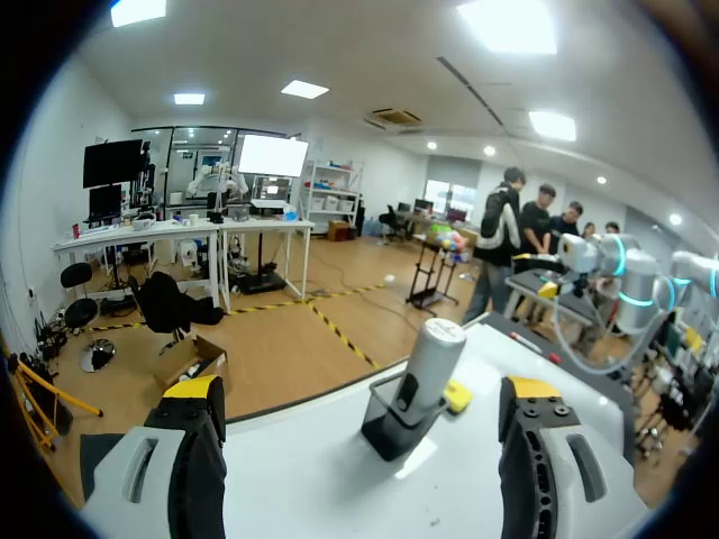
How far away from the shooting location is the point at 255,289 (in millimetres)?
2161

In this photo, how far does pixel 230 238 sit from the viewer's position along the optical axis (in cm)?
281.6

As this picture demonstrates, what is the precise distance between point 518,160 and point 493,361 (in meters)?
4.83

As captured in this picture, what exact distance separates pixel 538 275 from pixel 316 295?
2.13 m

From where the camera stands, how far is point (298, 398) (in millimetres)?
1168

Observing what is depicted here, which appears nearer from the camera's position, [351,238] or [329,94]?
[329,94]

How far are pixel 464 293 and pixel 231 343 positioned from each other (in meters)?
2.87

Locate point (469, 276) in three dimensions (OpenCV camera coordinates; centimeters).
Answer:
(183.9, -1.0, 394.0)

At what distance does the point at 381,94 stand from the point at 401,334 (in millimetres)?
3220

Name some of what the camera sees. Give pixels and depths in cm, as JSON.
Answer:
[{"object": "eraser", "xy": [457, 395], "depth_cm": 34.9}, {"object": "probe", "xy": [429, 362], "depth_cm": 20.6}]

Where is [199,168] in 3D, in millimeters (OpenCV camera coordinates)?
(-3653, -2394, 3908)

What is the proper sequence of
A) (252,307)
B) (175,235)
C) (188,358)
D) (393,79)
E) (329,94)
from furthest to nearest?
(329,94)
(393,79)
(252,307)
(175,235)
(188,358)

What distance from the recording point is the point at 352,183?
492.2 centimetres

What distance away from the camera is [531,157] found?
317.1cm

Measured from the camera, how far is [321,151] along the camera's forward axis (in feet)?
14.22

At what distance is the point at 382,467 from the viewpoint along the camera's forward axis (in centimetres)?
23.8

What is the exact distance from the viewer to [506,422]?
0.214ft

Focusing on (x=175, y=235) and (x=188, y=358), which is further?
(x=175, y=235)
